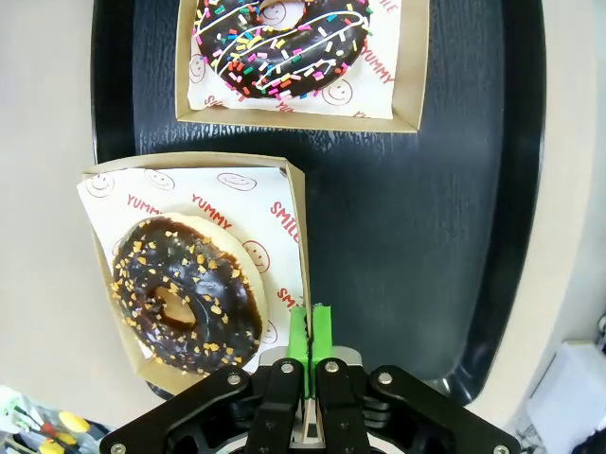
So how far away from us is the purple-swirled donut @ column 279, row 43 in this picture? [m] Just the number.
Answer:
0.149
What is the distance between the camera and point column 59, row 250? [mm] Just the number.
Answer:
251
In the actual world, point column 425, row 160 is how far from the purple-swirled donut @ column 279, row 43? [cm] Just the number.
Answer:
11.7
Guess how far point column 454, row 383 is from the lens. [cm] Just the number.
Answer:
26.5
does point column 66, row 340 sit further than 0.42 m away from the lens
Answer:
No.
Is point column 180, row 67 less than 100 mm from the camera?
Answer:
No.
